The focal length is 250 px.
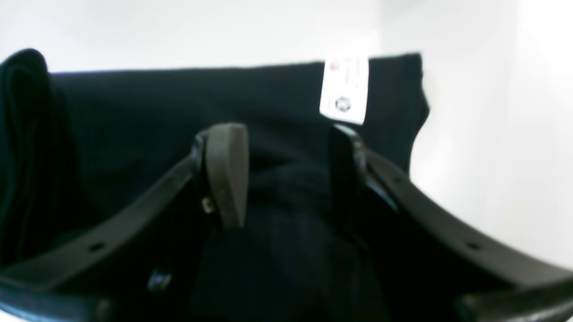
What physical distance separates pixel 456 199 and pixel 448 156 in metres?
0.033

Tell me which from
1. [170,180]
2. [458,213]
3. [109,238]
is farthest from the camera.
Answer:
[458,213]

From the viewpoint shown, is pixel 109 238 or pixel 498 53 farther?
pixel 498 53

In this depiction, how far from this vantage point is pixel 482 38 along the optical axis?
0.672ft

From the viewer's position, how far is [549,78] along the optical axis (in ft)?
0.665

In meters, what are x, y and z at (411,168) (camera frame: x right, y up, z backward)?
(0.095, -0.005, -0.188)

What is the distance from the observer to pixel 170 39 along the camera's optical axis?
19.4cm

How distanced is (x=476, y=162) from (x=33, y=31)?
36.6cm

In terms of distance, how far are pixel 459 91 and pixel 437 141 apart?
0.152ft

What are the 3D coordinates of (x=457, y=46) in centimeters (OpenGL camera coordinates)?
(14.2, 9.6, -20.3)

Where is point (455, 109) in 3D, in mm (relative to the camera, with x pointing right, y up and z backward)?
(134, 41, -195)

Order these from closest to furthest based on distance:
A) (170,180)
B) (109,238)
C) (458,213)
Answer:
(109,238) → (170,180) → (458,213)

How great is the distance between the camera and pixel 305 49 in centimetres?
19.7

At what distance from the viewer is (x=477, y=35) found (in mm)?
205

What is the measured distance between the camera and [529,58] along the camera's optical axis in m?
0.204

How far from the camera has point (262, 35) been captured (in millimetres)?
197

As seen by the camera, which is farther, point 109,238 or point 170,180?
point 170,180

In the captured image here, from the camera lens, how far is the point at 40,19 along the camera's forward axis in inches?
7.59

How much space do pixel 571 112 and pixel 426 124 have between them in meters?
0.127

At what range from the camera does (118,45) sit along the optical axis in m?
0.191

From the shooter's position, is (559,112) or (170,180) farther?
(559,112)

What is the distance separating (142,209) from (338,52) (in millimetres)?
184

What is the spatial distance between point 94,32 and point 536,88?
363 mm
